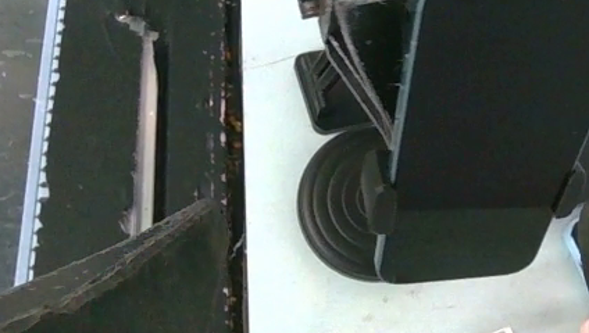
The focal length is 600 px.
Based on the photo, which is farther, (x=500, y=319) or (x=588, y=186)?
(x=588, y=186)

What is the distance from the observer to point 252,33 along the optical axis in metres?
0.50

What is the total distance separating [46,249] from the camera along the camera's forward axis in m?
0.42

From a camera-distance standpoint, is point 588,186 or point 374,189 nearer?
point 374,189

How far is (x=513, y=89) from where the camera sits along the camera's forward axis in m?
0.17

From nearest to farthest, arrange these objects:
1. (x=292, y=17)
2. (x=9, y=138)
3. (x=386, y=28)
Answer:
(x=386, y=28), (x=9, y=138), (x=292, y=17)

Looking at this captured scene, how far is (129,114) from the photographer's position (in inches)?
18.07

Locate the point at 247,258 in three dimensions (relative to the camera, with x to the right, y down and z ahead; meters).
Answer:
(-0.030, 0.064, 0.432)

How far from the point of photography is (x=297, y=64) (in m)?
0.48

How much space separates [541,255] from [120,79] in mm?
345

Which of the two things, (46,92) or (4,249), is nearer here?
(4,249)

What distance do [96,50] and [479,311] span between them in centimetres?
34.4

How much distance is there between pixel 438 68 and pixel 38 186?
0.34 metres

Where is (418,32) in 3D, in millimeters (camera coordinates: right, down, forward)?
(33, -36, 156)

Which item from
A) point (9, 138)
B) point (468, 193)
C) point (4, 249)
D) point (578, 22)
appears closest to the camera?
point (578, 22)

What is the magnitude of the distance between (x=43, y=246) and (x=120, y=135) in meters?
0.09

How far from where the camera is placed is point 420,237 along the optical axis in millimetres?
226

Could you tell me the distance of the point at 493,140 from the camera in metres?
0.19

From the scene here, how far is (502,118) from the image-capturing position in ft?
0.59

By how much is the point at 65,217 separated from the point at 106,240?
31 mm

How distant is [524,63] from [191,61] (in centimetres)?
35.3

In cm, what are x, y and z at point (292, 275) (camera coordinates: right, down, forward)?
(0.0, 7.6, 42.7)

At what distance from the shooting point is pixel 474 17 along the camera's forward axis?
15.2 cm
